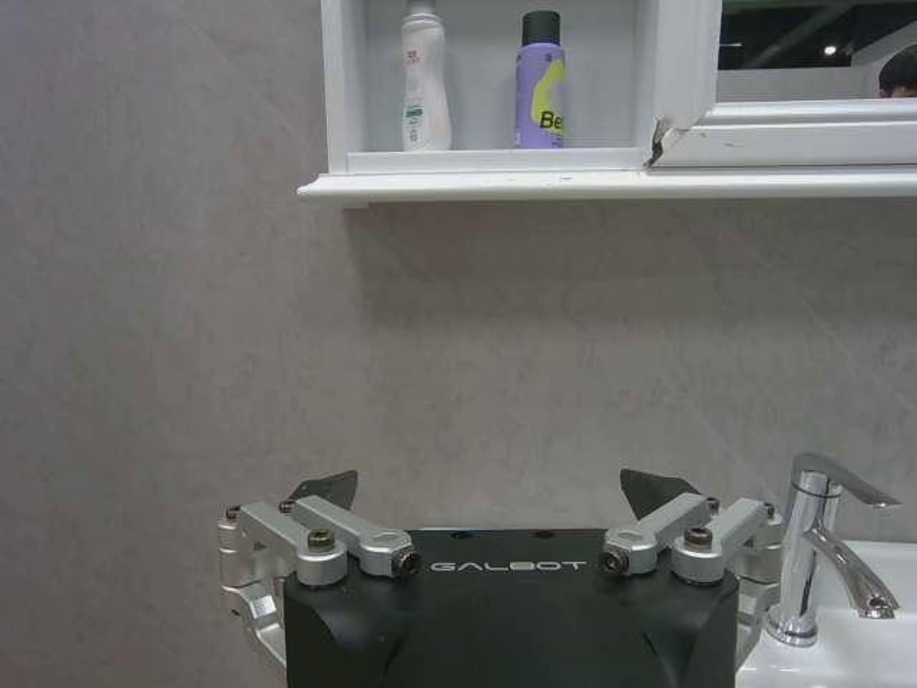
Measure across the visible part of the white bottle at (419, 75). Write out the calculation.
Actual span: about 3.4 cm
Edge pixels: (406, 75), (443, 75)
Span in the image = 443 - 406 = 37 px
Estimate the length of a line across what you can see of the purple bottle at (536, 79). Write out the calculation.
Actual span: about 4.2 cm
Edge pixels: (517, 79), (565, 79)
Span in the image = 565 - 517 = 48 px
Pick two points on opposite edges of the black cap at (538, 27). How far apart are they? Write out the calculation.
Actual span: about 3.1 cm
Edge pixels: (523, 27), (559, 27)
Span in the image = 559 - 523 = 36 px
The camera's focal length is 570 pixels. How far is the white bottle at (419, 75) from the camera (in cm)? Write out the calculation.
Distance from the camera = focal length * actual span / span in the image = 570 * 3.4 / 37 = 52.4 cm
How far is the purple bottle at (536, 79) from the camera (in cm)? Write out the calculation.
Distance from the camera = focal length * actual span / span in the image = 570 * 4.2 / 48 = 49.9 cm
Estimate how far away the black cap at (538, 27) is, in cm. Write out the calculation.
Distance from the camera = focal length * actual span / span in the image = 570 * 3.1 / 36 = 49.1 cm
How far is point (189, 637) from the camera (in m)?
0.739
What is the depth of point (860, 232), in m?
0.564
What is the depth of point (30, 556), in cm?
73.3
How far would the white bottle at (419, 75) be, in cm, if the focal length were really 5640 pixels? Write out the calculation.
Distance from the camera = focal length * actual span / span in the image = 5640 * 3.4 / 37 = 518.3 cm
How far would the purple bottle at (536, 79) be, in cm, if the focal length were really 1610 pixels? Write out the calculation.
Distance from the camera = focal length * actual span / span in the image = 1610 * 4.2 / 48 = 140.9 cm
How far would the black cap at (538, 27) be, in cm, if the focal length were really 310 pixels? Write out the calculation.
Distance from the camera = focal length * actual span / span in the image = 310 * 3.1 / 36 = 26.7 cm
